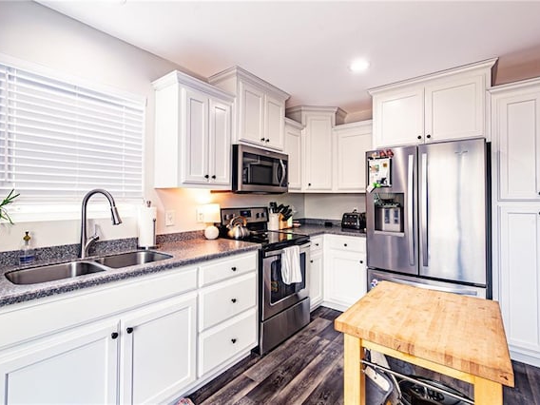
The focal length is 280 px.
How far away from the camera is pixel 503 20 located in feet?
5.94

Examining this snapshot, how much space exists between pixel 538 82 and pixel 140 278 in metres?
3.10

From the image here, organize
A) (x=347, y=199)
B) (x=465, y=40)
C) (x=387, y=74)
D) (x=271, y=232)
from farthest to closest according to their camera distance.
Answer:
(x=347, y=199) > (x=271, y=232) > (x=387, y=74) > (x=465, y=40)

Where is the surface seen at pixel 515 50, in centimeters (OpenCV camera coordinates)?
(188, -116, 218)

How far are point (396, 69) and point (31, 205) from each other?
2.93 m

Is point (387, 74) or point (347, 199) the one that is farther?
point (347, 199)

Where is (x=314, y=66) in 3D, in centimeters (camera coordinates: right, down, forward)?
(38, -118, 242)

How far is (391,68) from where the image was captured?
96.8 inches

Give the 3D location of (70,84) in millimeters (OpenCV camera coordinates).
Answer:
(-1292, -766, 1764)

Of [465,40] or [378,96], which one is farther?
[378,96]

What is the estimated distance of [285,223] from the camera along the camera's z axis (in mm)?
3432

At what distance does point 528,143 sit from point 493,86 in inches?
20.6

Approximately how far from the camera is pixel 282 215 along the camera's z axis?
3395mm

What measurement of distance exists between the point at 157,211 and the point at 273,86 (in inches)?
65.6

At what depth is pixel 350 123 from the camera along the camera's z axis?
354 cm

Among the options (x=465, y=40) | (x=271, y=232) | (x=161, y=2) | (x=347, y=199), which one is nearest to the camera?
(x=161, y=2)

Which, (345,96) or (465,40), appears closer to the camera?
(465,40)

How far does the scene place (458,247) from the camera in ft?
7.43

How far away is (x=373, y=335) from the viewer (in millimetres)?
996

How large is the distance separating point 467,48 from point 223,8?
183 cm

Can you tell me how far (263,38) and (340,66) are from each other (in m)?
0.79

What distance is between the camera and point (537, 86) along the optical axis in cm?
217

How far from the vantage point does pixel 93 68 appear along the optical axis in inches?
73.4
